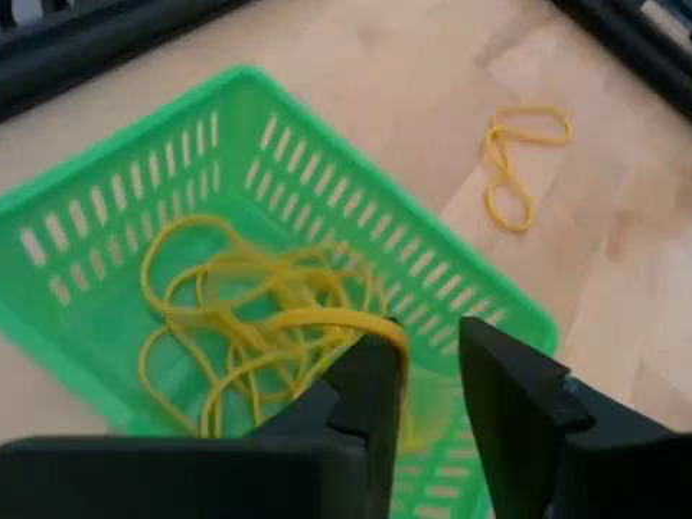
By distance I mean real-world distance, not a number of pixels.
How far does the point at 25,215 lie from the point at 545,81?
345 mm

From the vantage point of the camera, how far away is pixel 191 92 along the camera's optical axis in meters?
0.155

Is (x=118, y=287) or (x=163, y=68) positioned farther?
(x=163, y=68)

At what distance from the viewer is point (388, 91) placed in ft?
0.907

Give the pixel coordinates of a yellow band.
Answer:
(297, 320)

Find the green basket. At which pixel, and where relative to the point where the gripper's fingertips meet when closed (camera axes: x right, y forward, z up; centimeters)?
[71,237], offset (-9.9, 3.5, 2.7)

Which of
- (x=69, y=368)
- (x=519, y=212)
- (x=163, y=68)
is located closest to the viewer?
(x=69, y=368)

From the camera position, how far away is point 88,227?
0.147 metres

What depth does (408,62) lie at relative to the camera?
0.296 m

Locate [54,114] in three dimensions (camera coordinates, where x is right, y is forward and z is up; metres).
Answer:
(-0.117, 0.198, 0.058)

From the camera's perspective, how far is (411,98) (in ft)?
0.923

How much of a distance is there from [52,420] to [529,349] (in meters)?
0.146

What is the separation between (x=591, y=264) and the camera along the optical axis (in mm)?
271

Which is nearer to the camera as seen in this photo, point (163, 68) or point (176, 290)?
point (176, 290)

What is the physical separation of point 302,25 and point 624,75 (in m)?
0.303

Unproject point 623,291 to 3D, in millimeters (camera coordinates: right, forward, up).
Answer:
(170, 271, -20)

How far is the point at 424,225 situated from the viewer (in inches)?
6.59

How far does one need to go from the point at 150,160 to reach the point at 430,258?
0.329 ft

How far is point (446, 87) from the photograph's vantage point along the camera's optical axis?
298mm
